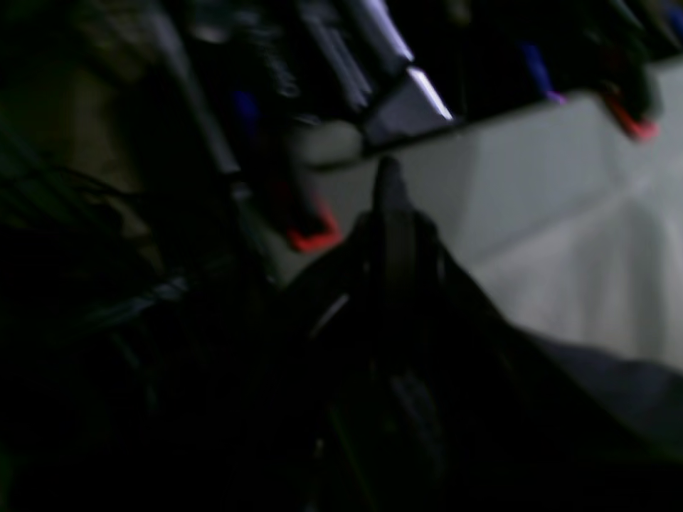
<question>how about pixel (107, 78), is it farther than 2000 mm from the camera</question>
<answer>No.</answer>
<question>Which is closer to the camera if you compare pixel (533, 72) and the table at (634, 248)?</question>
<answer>The table at (634, 248).</answer>
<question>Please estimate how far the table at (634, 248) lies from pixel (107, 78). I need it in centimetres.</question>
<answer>137.8 cm.</answer>
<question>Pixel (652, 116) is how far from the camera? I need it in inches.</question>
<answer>13.4 in.</answer>
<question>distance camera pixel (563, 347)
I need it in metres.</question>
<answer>0.262 m.</answer>
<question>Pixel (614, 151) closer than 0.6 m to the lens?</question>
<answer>Yes.</answer>
